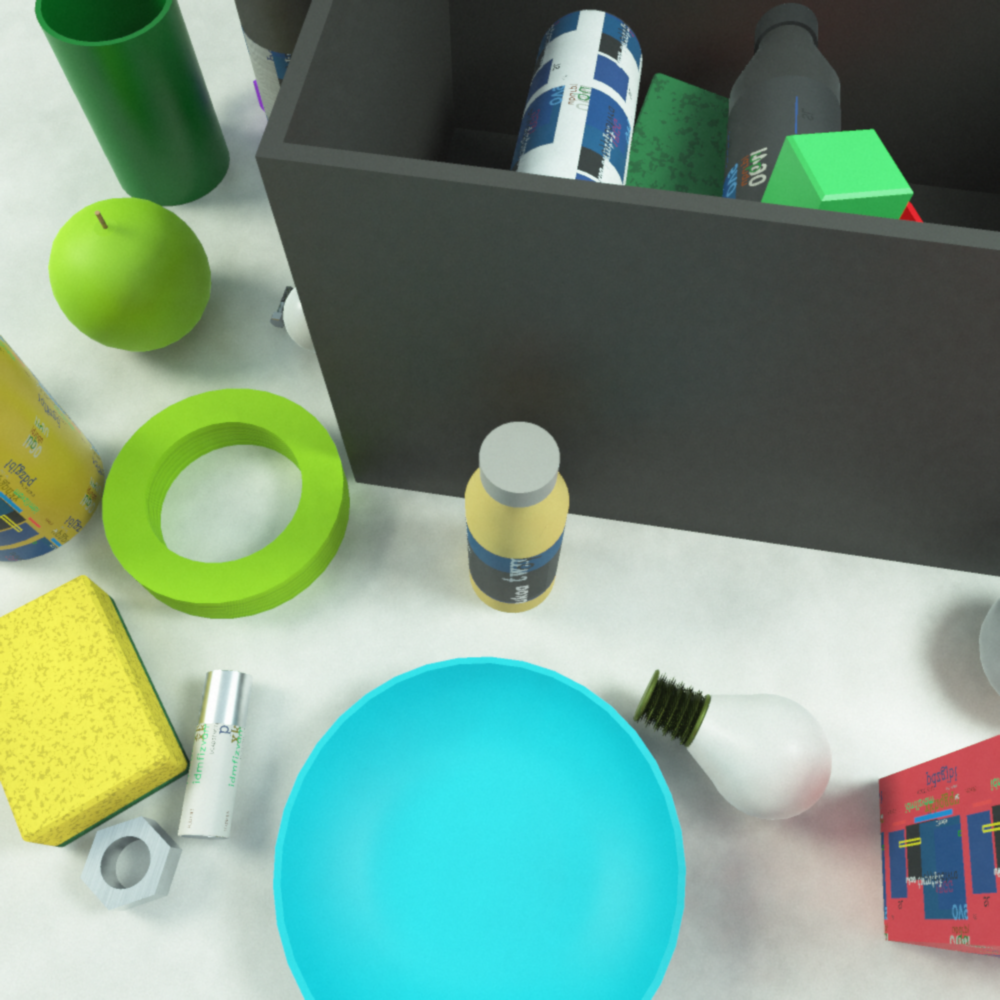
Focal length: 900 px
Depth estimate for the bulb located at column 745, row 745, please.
The depth is 36.6 centimeters.
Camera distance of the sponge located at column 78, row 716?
It's 38.2 centimeters away.
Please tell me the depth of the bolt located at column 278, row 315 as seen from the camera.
I'd estimate 50.2 centimeters.
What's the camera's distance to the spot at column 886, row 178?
It's 32.3 centimeters away.
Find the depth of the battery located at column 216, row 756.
38.8 centimeters from the camera.
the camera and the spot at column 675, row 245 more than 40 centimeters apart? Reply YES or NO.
NO
